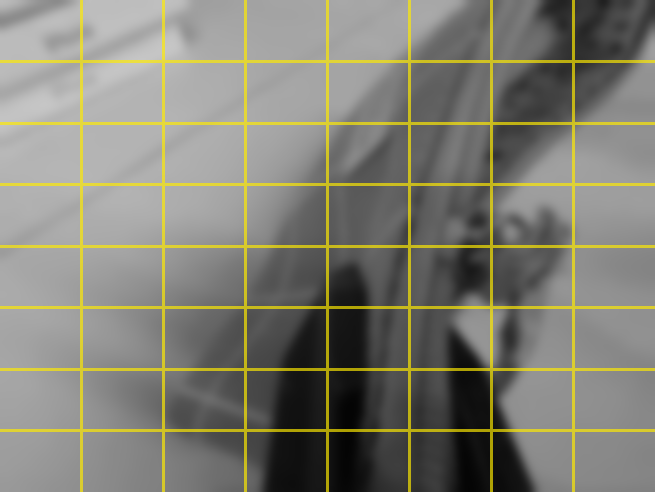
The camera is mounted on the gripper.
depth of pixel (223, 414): 11.5 centimetres
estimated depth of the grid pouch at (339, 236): 12.0 centimetres
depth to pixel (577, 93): 10.5 centimetres
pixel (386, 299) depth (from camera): 6.8 centimetres
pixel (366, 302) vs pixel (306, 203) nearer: pixel (366, 302)
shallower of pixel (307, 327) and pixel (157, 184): pixel (307, 327)
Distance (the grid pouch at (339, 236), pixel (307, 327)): 5.0 centimetres
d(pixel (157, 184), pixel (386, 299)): 19.6 centimetres
